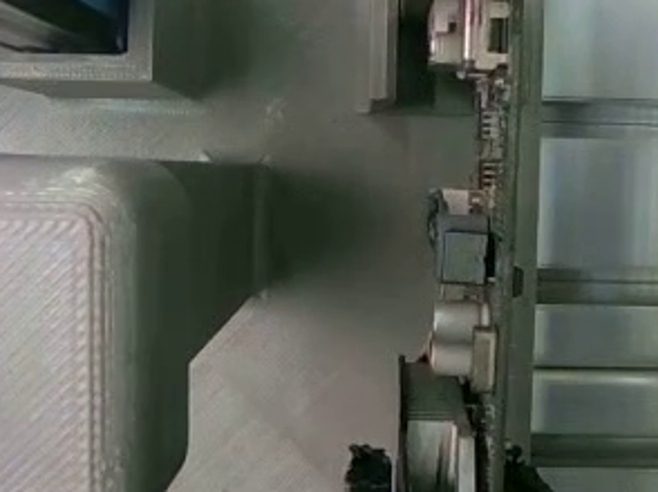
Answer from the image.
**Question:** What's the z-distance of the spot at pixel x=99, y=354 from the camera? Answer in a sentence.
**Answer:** In this image, the depth of the spot at pixel x=99, y=354 is roughly 6.3 centimeters.

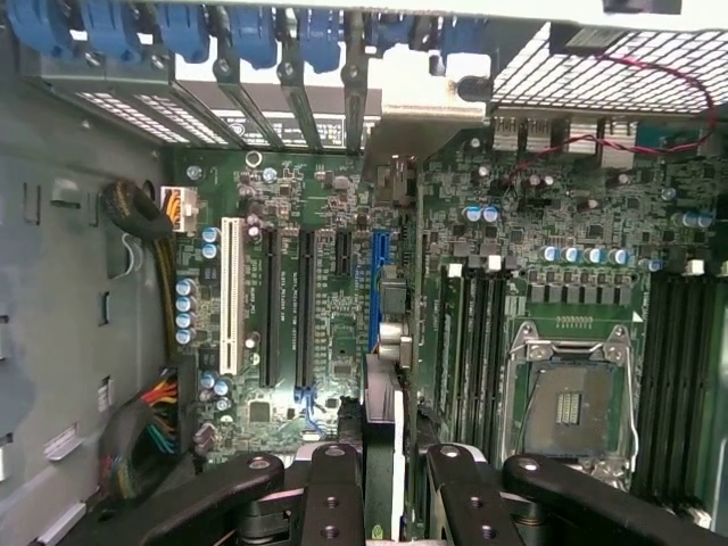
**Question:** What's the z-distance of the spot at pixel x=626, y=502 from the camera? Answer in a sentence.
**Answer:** In this image, the depth of the spot at pixel x=626, y=502 is roughly 8.7 centimeters.

